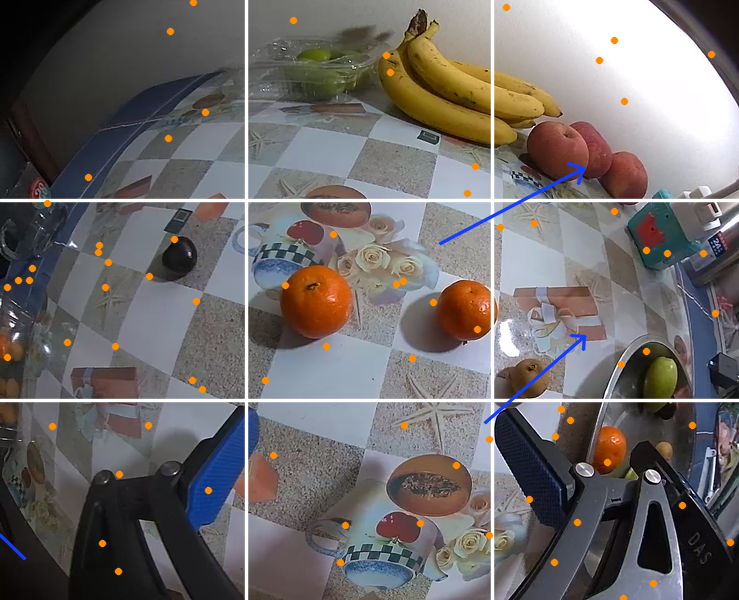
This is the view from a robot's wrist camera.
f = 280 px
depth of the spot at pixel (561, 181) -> around 0.247 m
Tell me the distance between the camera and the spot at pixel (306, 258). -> around 0.182 m
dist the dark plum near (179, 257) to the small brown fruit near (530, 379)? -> around 0.239 m
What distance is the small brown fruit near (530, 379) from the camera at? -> around 0.150 m
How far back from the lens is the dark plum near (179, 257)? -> around 0.156 m
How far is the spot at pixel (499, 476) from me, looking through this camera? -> around 0.151 m
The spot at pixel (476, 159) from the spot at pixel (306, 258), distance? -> around 0.194 m
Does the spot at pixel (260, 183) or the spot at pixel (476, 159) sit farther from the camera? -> the spot at pixel (476, 159)
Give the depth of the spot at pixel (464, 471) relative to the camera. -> around 0.151 m
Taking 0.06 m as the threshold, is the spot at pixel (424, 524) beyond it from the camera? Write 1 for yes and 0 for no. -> 1
